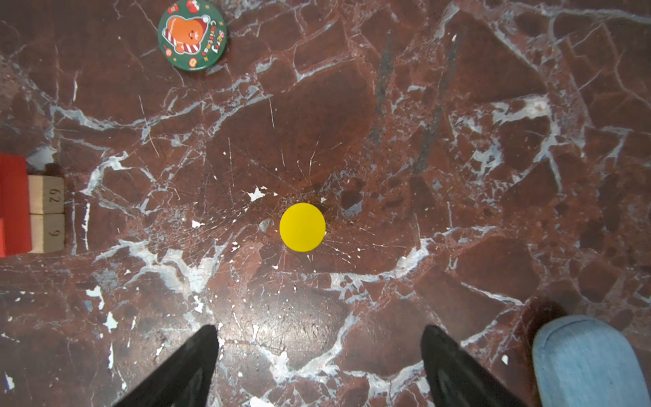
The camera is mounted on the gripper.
Where's the tan bars at (x=46, y=201) relative to the claw, left or right?
Answer:
Left
How far to go forward till I'm level with the tan bars at (x=46, y=201)? I need it in inches.
Answer:
About 3.3 in
What's the remaining forward stroke to the round badge at (x=192, y=35)? I need it in inches.
Answer:
About 5.4 in
What is the depth gap between the gripper fingertips and the matt-painted yellow cylinder at (x=302, y=227), along the approach direction only? I need it in inches.
Answer:
About 2.6 in
